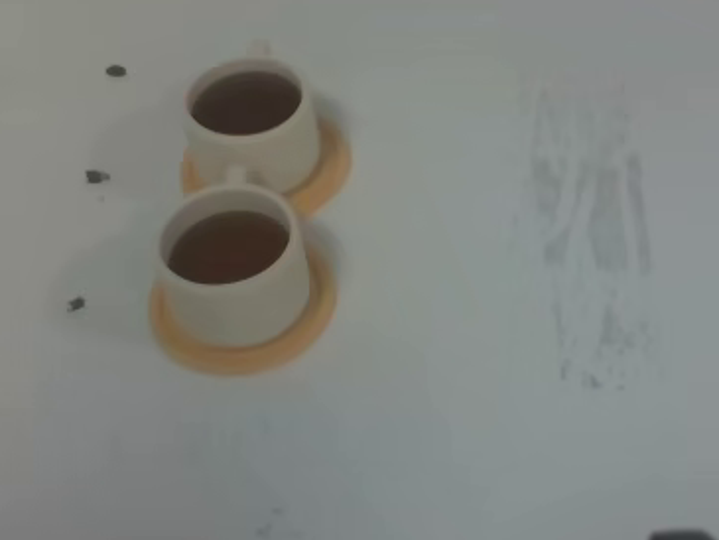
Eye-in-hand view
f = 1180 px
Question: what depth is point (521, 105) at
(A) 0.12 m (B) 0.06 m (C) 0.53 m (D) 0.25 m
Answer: (C) 0.53 m

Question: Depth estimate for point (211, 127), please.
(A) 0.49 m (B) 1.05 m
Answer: (A) 0.49 m

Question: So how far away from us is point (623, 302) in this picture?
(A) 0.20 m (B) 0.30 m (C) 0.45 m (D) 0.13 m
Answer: (C) 0.45 m

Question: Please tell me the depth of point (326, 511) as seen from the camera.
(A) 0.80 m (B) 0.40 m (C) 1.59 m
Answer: (B) 0.40 m

